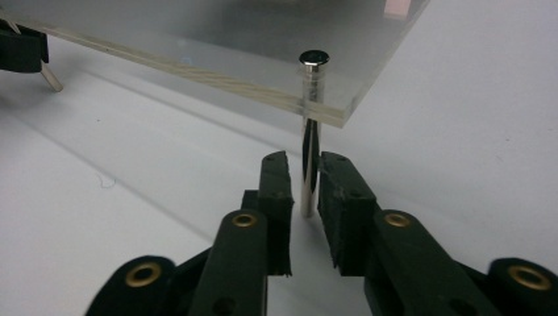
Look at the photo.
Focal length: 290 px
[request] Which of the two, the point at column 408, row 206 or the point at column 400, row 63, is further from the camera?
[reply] The point at column 400, row 63.
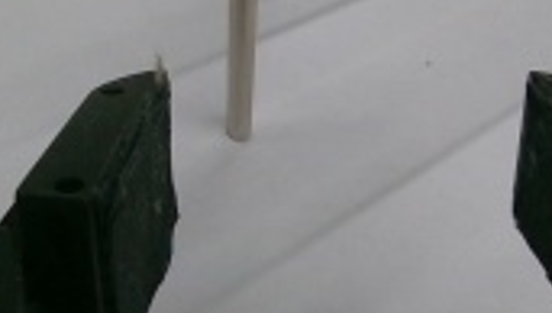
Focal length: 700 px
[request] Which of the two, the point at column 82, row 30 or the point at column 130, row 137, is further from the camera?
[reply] The point at column 82, row 30.
